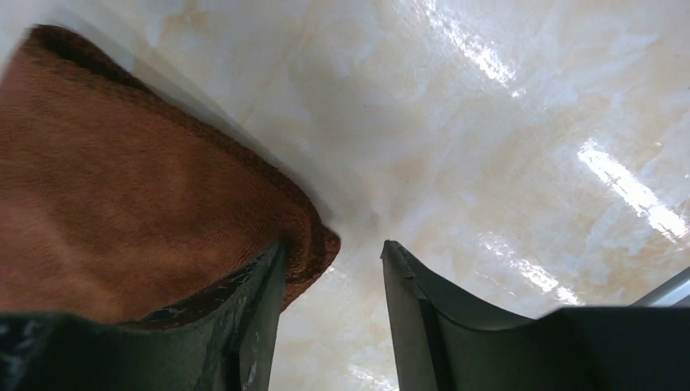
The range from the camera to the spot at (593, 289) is 18.3 centimeters.
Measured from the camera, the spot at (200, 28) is 12.6 centimeters away.
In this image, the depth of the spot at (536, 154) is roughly 14.8 centimeters.
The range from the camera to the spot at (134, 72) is 13.3 centimeters.
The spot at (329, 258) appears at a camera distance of 16.8 centimeters.
